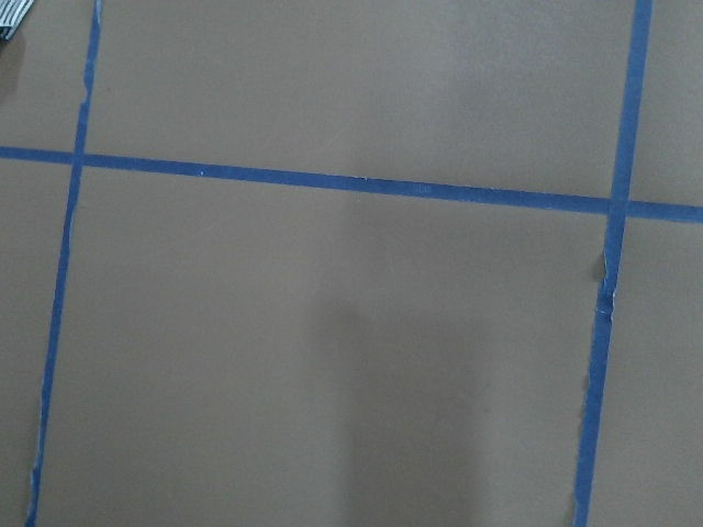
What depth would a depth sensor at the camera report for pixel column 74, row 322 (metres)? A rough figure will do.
0.41 m.

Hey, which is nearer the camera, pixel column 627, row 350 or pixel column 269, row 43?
Pixel column 627, row 350.

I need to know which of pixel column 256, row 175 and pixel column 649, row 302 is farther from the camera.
Pixel column 256, row 175.

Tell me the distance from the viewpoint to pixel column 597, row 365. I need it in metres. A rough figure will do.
0.32 m.

